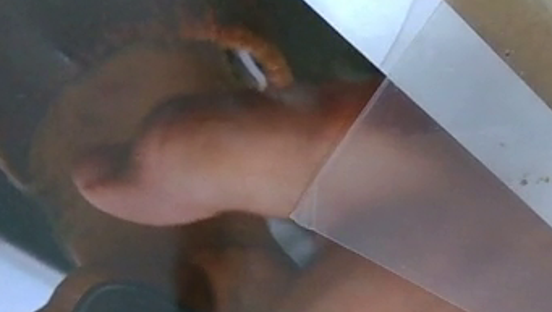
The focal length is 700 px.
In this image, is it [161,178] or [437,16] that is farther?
[161,178]

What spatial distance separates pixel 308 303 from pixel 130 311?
0.040m

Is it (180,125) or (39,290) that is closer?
(180,125)

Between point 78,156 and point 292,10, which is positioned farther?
point 78,156

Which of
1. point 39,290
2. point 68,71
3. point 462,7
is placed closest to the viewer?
point 462,7

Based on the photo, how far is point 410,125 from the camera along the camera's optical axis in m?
0.124

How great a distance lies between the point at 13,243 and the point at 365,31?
0.088 m

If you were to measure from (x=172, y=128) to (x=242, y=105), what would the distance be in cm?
1.4

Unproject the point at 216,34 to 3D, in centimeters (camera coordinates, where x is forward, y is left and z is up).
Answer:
(12.4, 0.9, 2.0)

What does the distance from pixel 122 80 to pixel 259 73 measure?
0.025 metres

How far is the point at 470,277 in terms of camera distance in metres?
0.138

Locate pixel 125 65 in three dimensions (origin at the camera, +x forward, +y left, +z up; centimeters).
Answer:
(13.1, 2.5, 1.5)

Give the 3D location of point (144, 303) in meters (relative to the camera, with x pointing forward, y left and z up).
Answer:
(0.159, 0.028, -0.033)

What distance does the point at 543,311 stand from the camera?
138 millimetres

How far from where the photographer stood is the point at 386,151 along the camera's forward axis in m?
0.128

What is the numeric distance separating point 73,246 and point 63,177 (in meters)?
0.017

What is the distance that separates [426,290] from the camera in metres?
0.142

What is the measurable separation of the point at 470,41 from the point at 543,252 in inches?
1.83

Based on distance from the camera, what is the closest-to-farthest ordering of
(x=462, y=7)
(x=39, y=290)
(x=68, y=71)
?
(x=462, y=7), (x=68, y=71), (x=39, y=290)

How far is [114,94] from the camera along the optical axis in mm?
135

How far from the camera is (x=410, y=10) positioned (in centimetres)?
11.5

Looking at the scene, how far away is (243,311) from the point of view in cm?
15.5

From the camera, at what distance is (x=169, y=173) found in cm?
14.1
